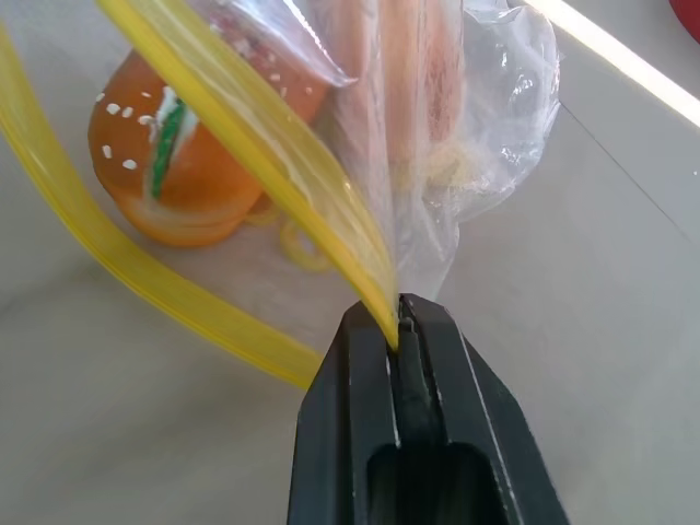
Measure how far the yellow strip located at (164,290) and the surface at (184,255) are from each other. (in cm)
1.2

Tell me the distance between the camera and the surface at (121,158). (in cm)
10.2

Okay, the surface at (242,202) versus the surface at (534,281): which one's closer to the camera?
surface at (242,202)

For the log: distance between the surface at (461,382) and the surface at (534,281), in cm?
10.1

